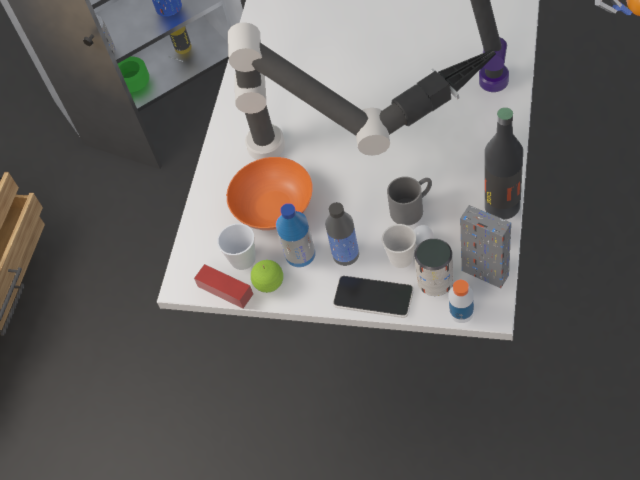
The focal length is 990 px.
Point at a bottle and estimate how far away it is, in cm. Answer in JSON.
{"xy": [503, 169], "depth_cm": 194.6}
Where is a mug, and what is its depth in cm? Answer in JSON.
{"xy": [407, 199], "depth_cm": 214.8}
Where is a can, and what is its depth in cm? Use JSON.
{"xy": [434, 267], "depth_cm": 192.3}
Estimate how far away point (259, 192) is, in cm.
221.1
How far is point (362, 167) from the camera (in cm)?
221.7
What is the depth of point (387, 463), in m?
2.465
